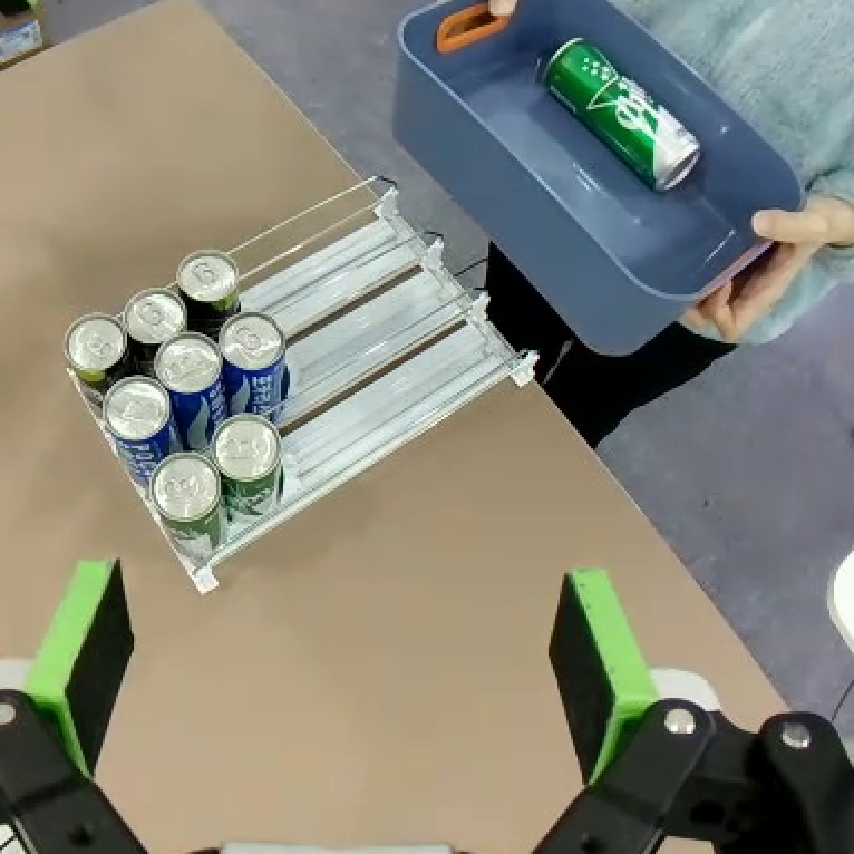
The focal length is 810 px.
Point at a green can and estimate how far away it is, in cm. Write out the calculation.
Position in the image: (248, 440)
Edge pixels: (217, 468), (282, 468)
Apparent size = 282 - 217 = 65 px
True size ~ 4.7 cm
Depth = focal length * true size / apparent size = 810 * 4.7 / 65 = 58.6 cm
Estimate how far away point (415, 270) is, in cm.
82.0
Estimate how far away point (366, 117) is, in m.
2.057
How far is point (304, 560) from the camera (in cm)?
68.7
